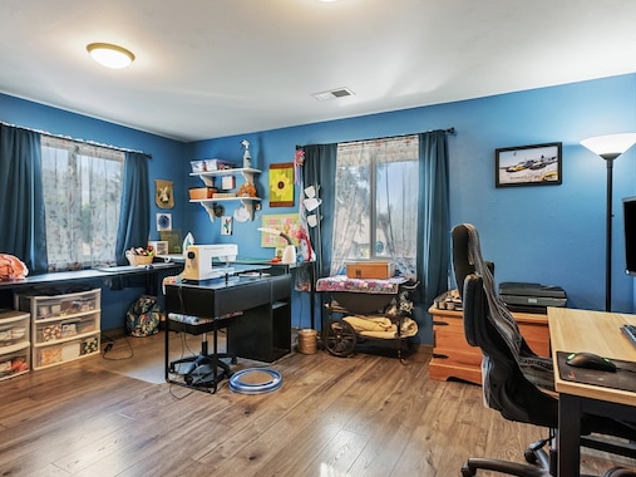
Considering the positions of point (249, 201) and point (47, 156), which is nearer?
point (47, 156)

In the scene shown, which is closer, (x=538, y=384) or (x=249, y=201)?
(x=538, y=384)

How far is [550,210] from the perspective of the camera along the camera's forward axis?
10.3ft

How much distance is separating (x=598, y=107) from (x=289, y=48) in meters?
2.51

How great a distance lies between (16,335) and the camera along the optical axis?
298cm

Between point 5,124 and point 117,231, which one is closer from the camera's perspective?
point 5,124

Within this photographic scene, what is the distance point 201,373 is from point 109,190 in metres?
2.45

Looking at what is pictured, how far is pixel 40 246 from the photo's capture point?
3494 millimetres

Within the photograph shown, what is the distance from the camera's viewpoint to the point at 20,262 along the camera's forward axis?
3129 mm

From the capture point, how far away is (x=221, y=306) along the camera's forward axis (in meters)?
2.71

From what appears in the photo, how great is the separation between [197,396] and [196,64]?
2422 mm

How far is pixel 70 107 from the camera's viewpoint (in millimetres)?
3636

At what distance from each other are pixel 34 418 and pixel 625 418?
3006 millimetres

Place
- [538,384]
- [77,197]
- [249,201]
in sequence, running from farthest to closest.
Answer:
[249,201]
[77,197]
[538,384]

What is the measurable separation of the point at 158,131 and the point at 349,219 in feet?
8.73

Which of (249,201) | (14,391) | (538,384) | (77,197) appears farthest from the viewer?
(249,201)

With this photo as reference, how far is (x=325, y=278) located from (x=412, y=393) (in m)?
1.55

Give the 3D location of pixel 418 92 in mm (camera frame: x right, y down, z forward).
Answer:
(891, -1300, 3261)

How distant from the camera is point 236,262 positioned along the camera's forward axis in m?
4.20

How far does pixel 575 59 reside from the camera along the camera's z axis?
8.64 ft

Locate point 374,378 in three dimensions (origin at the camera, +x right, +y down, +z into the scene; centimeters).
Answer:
(46, 113, 298)

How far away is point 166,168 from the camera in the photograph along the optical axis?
4.85m

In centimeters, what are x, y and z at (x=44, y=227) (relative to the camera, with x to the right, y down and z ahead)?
(-265, -10, 354)
